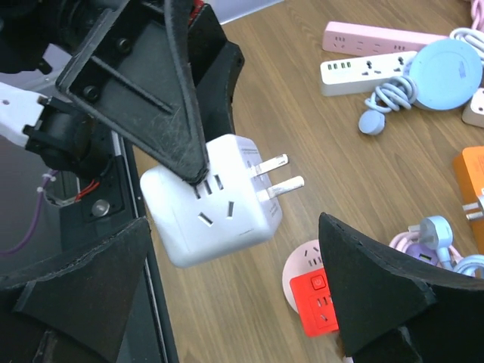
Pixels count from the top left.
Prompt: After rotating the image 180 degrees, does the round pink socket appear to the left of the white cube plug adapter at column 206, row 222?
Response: yes

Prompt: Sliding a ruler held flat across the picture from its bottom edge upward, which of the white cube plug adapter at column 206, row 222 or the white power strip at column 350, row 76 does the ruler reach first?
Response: the white cube plug adapter

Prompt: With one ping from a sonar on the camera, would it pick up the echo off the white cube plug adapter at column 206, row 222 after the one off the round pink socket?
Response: no

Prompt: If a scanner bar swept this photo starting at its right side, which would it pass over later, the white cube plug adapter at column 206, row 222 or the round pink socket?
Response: the white cube plug adapter

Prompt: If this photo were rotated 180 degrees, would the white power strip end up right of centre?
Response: no

